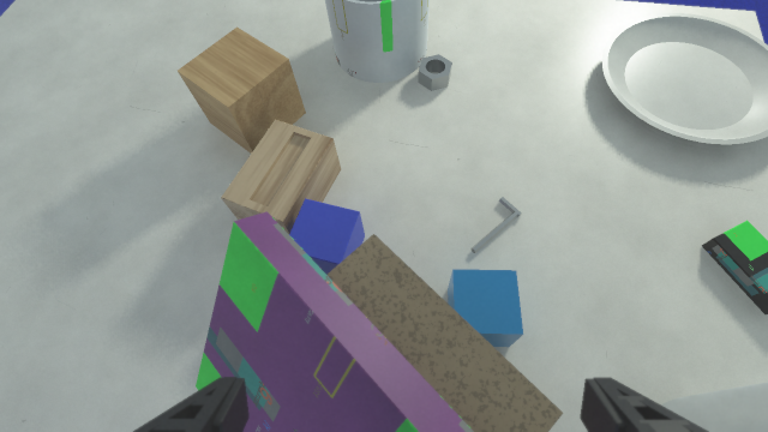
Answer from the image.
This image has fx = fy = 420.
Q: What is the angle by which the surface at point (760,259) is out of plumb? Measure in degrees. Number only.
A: 90
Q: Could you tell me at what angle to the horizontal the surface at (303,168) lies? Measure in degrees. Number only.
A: 1
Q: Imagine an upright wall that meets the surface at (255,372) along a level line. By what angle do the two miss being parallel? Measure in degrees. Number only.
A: 35
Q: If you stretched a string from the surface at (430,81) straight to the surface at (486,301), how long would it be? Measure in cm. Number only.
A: 19.7
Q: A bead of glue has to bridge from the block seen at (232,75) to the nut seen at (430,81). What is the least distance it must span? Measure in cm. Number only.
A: 9.9
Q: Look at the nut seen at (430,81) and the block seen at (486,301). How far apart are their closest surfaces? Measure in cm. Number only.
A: 17.3
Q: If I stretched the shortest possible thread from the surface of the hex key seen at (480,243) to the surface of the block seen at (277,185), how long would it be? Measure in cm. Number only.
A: 11.2
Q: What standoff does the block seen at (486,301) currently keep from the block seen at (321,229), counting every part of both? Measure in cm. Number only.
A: 6.4
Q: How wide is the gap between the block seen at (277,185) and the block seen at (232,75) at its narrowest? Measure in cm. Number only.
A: 1.7
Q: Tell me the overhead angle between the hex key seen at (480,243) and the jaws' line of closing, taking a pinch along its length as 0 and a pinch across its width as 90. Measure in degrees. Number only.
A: 40
